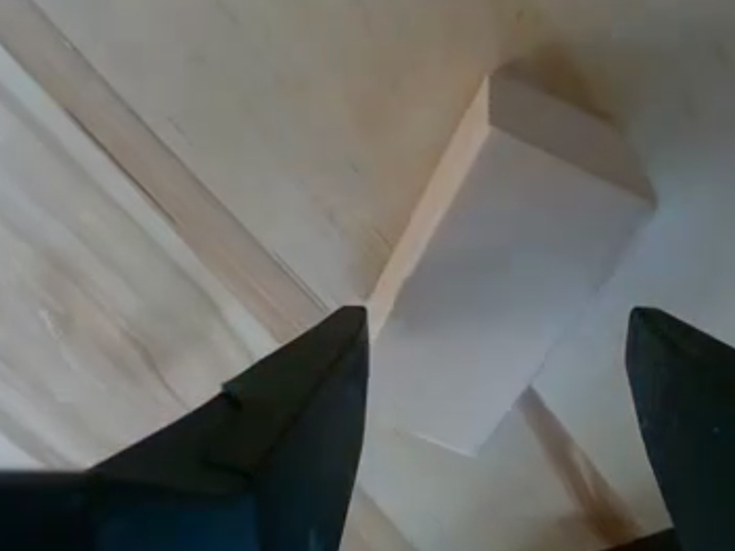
left-right and up-down from the tool axis to the tan block located at [505, 294] - 0 mm left, 4 mm up
the tan block located at [505, 294] forward separation from the fingertips along the approach axis - 10 mm
